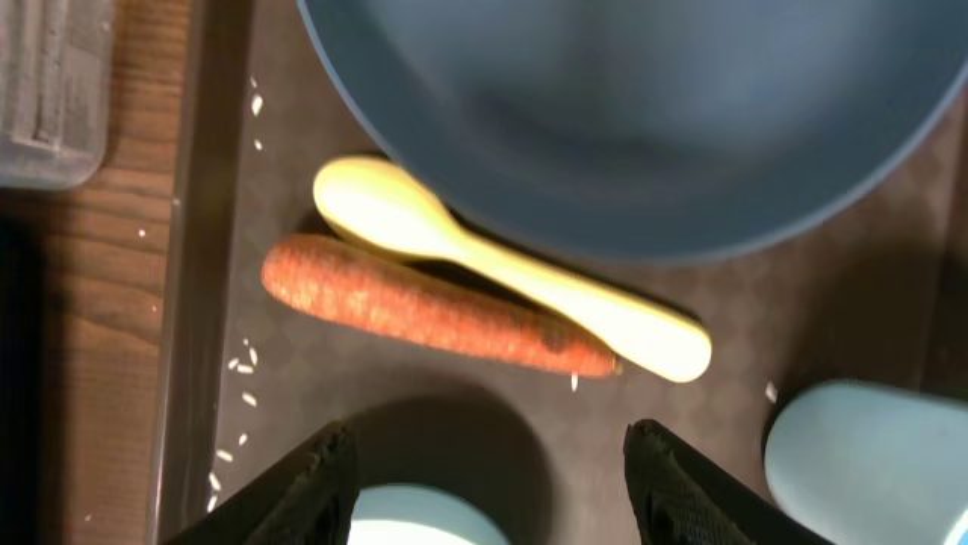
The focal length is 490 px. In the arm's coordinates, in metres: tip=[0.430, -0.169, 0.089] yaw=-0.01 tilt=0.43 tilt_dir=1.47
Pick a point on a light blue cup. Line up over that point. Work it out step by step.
Light blue cup: at (868, 441)
Going straight down, the gripper lands at: (475, 354)
Offset right in the image ≈ 0.117 m
Offset up in the image ≈ -0.017 m
Image right, in the arm's axes = (cos(yaw), sin(yaw)) = (cos(-0.01), sin(-0.01)) = (1.000, -0.010)
Image up, in the arm's axes = (-sin(yaw), cos(yaw)) = (0.010, 1.000)
Move = offset right · image right + offset up · image up = 0.117 · (1.000, -0.010) + (-0.017) · (0.010, 1.000) = (0.117, -0.018) m
New position = tip + move = (0.430, -0.169) + (0.117, -0.018) = (0.547, -0.187) m
Distance to move = √(0.117² + (-0.018)²) = 0.118 m
Lined up before the move (within 0.02 m)? 0.118 ≥ 0.02, so no
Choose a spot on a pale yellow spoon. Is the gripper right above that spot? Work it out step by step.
Pale yellow spoon: at (374, 202)
Going straight down, the gripper lands at: (475, 354)
Offset right in the image ≈ -0.038 m
Offset up in the image ≈ 0.057 m
Image right, in the arm's axes = (cos(yaw), sin(yaw)) = (cos(-0.01), sin(-0.01)) = (1.000, -0.010)
Image up, in the arm's axes = (-sin(yaw), cos(yaw)) = (0.010, 1.000)
Move = offset right · image right + offset up · image up = -0.038 · (1.000, -0.010) + 0.057 · (0.010, 1.000) = (-0.037, 0.057) m
New position = tip + move = (0.430, -0.169) + (-0.037, 0.057) = (0.393, -0.112) m
Distance to move = √((-0.037)² + 0.057²) = 0.068 m
Lined up (within 0.02 m)? 0.068 ≥ 0.02, so no
